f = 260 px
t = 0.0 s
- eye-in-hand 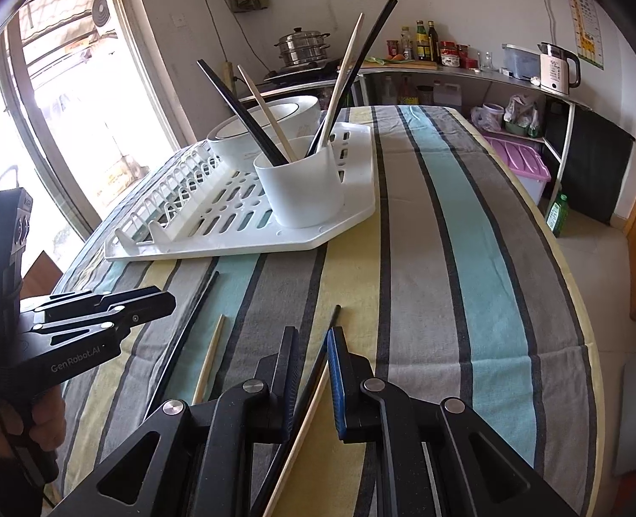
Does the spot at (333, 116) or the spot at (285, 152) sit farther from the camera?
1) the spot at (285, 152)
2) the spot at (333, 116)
1) the spot at (285, 152)
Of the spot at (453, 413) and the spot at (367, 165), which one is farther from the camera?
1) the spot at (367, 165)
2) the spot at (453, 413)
1) the spot at (367, 165)
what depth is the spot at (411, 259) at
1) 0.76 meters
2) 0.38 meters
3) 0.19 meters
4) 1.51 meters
3) 0.19 meters
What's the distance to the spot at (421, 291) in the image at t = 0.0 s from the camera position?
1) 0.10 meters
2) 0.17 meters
2) 0.17 meters
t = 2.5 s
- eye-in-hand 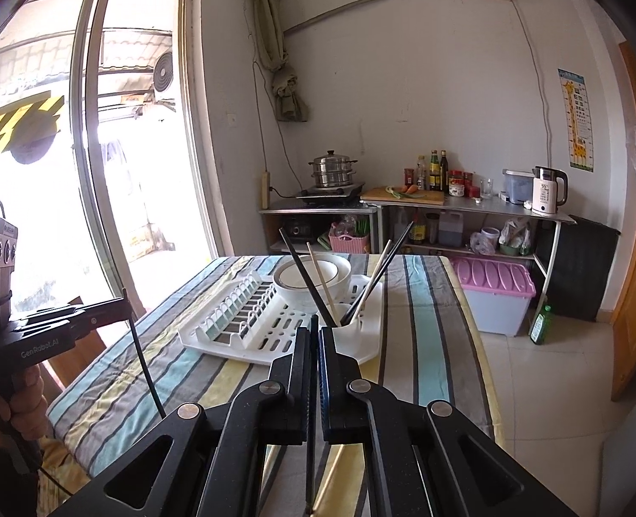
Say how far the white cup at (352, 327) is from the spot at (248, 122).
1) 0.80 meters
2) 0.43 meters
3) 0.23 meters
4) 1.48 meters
4) 1.48 meters
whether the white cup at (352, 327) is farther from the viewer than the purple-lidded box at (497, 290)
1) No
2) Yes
1) No
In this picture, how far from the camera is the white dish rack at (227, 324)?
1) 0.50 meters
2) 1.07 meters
1) 0.50 meters
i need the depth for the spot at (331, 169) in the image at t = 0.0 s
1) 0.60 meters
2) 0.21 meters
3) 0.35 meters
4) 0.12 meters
2) 0.21 meters
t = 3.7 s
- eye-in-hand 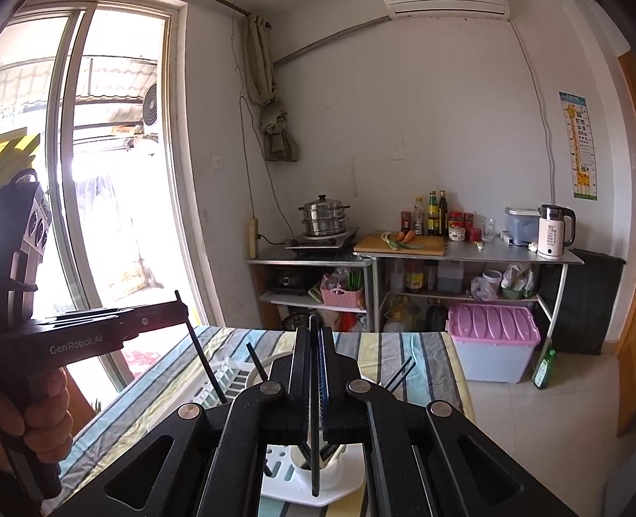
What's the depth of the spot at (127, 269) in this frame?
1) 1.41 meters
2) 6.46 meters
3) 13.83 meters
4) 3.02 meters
4) 3.02 meters
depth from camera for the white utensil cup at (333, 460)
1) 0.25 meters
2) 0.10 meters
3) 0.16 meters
1) 0.25 meters
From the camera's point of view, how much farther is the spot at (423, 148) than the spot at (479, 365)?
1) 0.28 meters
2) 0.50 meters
1) 0.28 meters
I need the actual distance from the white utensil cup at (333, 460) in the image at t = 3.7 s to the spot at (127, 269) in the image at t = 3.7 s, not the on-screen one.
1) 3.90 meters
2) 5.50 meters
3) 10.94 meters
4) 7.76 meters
1) 3.90 meters
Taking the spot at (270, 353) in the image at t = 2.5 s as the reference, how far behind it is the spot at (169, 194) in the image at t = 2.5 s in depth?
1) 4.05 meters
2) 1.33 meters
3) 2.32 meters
3) 2.32 meters
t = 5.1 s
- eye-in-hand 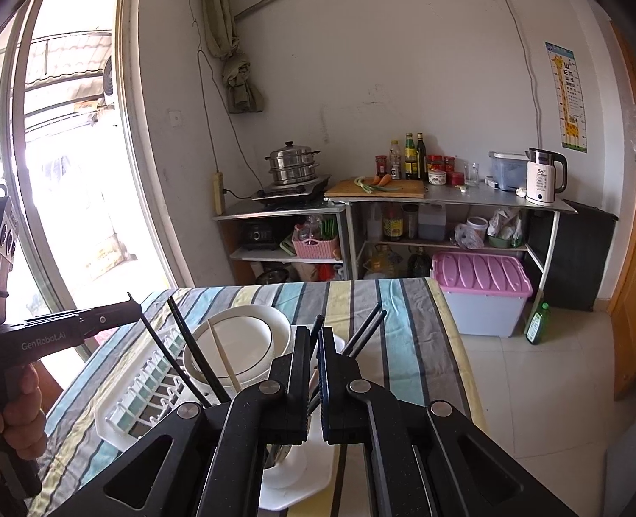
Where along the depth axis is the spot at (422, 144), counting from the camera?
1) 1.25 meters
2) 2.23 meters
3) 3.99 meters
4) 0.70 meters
1) 1.25 meters
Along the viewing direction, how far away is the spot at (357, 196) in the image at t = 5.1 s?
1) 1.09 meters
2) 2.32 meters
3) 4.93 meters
1) 1.09 meters
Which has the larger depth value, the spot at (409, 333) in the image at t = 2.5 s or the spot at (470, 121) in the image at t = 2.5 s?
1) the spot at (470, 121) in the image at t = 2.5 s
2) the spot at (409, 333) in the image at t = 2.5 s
1) the spot at (470, 121) in the image at t = 2.5 s
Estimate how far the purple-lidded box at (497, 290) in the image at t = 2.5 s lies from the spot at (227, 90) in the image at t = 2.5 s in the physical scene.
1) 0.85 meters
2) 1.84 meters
2) 1.84 meters
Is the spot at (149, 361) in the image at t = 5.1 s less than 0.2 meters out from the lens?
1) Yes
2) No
2) No
